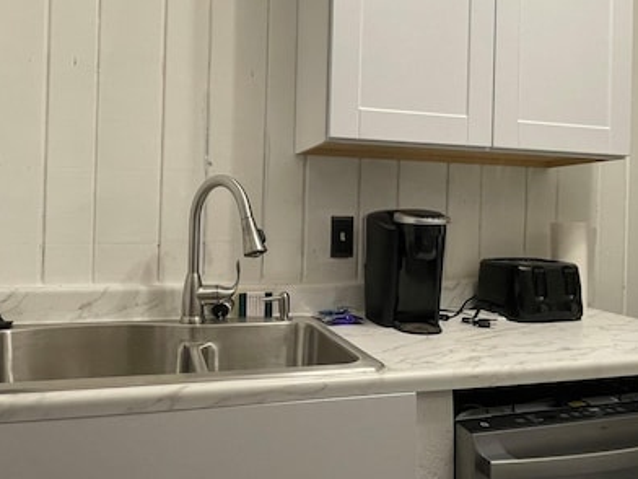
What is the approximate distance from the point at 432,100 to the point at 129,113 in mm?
781

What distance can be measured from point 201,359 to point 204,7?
94cm

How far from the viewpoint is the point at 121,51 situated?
137 centimetres

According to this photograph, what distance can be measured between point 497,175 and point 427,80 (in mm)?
550

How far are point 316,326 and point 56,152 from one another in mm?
794

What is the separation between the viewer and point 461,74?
4.34ft

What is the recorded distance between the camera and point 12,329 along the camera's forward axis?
3.93 feet

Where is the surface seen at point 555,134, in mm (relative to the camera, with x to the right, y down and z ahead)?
(615, -275, 1412)

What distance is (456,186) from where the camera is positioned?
1.68 metres

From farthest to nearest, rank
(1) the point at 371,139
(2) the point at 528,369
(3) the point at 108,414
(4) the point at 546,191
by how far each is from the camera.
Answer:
(4) the point at 546,191 → (1) the point at 371,139 → (2) the point at 528,369 → (3) the point at 108,414

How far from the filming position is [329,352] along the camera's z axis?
120cm

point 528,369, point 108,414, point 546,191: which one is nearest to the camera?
point 108,414

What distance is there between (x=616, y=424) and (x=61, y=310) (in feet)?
4.13

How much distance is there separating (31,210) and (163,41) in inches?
22.0

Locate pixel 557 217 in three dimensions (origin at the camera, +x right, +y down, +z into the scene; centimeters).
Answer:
(78, -7, 178)

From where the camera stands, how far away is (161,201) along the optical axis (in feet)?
4.64

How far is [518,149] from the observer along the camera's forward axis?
1.40 metres

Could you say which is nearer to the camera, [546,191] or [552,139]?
[552,139]

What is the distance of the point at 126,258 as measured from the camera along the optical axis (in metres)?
1.39

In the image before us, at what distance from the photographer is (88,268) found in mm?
1361

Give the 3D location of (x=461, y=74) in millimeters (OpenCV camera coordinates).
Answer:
(350, -410, 1323)

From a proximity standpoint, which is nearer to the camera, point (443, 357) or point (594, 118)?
point (443, 357)
